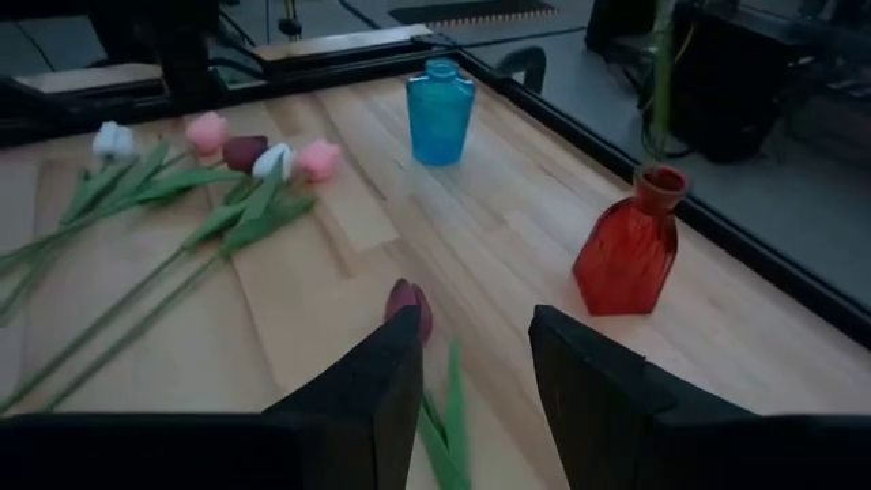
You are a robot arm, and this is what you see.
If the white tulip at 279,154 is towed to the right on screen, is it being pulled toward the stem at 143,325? No.
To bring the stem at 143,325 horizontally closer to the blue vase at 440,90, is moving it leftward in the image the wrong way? Yes.
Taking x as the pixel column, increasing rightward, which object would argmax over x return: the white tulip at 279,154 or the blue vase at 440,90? The blue vase.
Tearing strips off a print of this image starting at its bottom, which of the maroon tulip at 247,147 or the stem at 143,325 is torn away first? The stem.
